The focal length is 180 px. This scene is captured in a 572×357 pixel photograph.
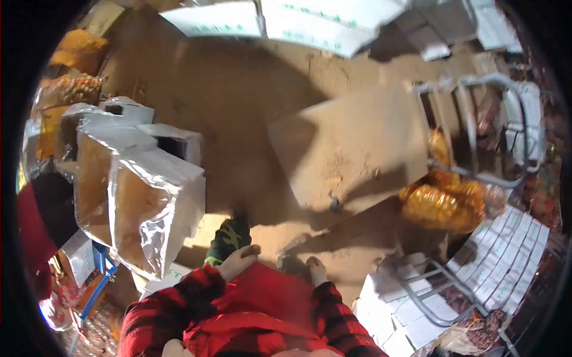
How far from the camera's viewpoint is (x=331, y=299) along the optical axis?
0.483 metres

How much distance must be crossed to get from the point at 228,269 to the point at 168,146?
52.9cm

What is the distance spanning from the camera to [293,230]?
1155 millimetres

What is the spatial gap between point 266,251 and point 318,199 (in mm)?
516

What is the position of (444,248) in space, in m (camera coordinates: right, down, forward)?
(1.643, 0.608, 1.423)

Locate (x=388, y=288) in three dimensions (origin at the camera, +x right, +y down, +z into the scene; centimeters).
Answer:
(57.8, 58.6, 90.0)

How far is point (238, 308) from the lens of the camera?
0.405m

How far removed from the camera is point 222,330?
0.175 m

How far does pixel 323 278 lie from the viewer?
58.7 centimetres

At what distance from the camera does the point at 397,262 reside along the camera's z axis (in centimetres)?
110.6

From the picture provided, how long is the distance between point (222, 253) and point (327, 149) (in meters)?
0.616

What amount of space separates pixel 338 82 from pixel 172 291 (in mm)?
1159

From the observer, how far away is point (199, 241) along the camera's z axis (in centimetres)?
114.8

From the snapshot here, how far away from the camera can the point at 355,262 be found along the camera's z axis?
4.118 ft

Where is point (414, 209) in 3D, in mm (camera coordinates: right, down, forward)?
(757, 109, 976)

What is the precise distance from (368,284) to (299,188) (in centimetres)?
82.3

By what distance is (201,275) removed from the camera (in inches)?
14.54

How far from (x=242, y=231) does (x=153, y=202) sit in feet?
1.448
